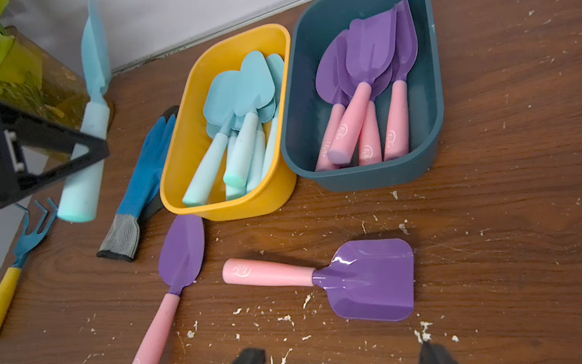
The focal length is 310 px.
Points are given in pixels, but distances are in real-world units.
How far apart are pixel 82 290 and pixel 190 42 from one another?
1.513 ft

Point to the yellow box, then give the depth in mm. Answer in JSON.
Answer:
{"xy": [181, 138], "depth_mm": 441}

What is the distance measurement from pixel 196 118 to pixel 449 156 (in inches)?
13.37

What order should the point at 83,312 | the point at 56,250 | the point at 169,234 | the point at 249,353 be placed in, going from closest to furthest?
1. the point at 249,353
2. the point at 169,234
3. the point at 83,312
4. the point at 56,250

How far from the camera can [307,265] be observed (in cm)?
34.6

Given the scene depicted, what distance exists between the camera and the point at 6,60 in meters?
0.552

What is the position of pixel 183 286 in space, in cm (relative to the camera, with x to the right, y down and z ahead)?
(-13.1, 12.3, 41.1)

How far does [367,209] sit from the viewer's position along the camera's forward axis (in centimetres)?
33.7

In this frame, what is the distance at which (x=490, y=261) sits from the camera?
258mm

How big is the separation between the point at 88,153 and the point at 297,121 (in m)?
0.201

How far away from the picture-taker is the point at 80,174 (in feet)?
1.015

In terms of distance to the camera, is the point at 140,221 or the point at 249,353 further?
the point at 140,221

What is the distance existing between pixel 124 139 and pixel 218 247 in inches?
14.20

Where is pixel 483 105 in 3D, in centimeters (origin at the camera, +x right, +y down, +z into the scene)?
(21.1, -7.8, 31.7)

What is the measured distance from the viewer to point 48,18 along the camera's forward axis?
0.674 metres

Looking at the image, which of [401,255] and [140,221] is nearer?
[401,255]

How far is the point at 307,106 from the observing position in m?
0.390

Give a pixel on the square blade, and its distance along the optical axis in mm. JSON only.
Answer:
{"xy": [369, 282], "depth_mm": 291}

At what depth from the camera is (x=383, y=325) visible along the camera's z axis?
11.09 inches
